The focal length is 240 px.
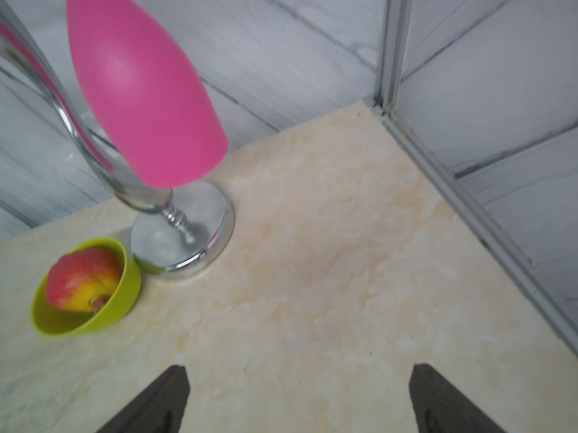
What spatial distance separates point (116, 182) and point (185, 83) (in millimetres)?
129

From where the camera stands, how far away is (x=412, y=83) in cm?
38.1

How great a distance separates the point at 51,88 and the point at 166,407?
9.37 inches

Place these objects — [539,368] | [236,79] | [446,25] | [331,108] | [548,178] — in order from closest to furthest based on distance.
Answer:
[539,368], [548,178], [446,25], [236,79], [331,108]

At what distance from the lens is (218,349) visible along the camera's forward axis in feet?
0.842

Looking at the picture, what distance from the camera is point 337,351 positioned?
0.232 metres

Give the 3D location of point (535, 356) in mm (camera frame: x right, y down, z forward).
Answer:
(216, 114, 197)

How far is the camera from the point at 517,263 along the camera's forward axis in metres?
0.240

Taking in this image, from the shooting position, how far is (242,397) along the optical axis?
9.00 inches

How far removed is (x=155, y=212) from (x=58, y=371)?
0.204m

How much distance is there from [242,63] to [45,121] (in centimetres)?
27.8

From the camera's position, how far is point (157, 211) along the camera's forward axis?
11.53 inches

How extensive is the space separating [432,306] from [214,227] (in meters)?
0.264

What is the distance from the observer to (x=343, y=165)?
358mm

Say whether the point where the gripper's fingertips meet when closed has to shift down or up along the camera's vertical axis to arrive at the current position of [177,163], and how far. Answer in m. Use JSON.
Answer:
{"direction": "up", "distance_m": 0.091}

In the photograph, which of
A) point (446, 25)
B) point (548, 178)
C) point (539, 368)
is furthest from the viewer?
point (446, 25)

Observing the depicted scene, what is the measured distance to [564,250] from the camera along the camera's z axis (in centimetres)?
23.9

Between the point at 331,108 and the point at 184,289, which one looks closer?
the point at 184,289

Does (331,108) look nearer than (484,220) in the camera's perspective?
No

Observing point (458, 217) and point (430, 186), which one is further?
point (430, 186)

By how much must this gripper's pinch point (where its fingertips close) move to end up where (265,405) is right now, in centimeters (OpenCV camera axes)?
(-2.6, 11.1, 12.9)

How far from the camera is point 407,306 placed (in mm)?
240

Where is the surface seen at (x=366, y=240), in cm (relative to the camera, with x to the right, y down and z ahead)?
(9.3, 2.8, 28.7)

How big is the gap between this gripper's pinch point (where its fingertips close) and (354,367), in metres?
0.163

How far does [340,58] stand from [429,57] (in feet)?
0.410

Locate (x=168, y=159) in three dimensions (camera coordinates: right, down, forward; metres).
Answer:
(-0.086, -0.037, 0.180)

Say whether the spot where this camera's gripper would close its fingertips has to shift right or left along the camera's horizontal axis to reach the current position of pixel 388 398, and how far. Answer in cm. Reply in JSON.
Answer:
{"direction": "right", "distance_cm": 8.4}
